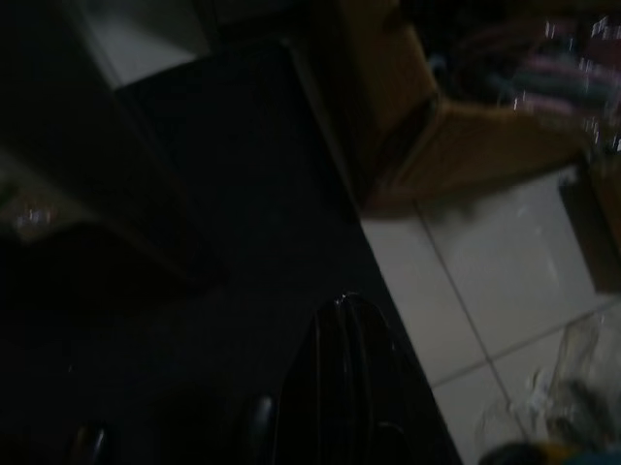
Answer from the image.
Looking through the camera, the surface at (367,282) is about 70.7 cm away.
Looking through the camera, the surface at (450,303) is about 73.9 cm away.
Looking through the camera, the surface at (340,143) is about 78.5 cm away.
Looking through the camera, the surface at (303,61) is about 84.7 cm away.
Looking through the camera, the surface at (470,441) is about 67.5 cm away.
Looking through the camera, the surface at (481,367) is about 70.8 cm away.
